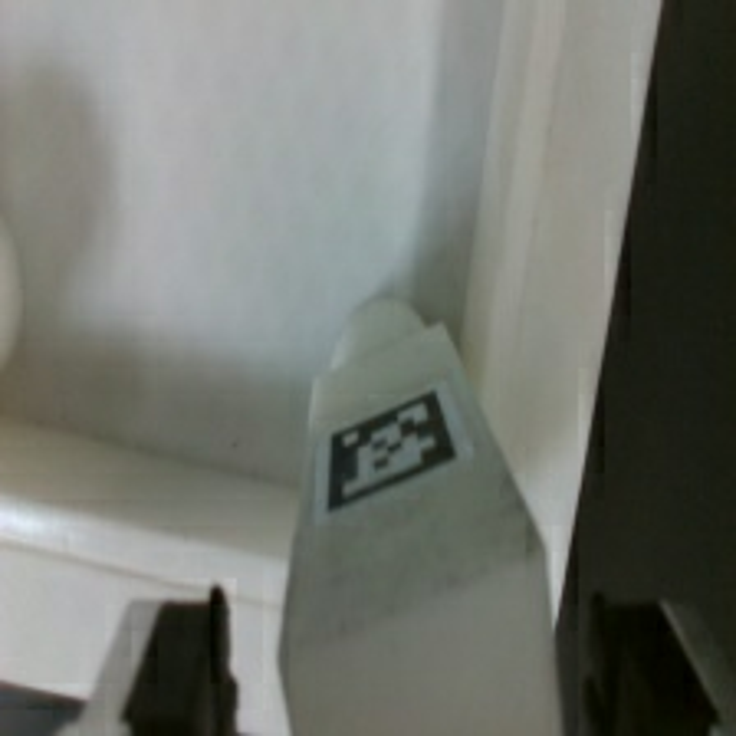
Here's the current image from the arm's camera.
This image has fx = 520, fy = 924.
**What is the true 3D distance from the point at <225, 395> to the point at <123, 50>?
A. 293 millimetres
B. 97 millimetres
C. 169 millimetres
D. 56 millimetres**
D. 56 millimetres

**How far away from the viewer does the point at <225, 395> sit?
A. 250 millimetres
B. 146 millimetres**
B. 146 millimetres

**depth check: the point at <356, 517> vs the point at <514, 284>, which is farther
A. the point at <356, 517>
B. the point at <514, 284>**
B. the point at <514, 284>

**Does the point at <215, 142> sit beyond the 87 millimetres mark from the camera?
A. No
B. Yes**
B. Yes

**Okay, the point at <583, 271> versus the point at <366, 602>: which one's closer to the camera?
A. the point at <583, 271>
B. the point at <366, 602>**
B. the point at <366, 602>

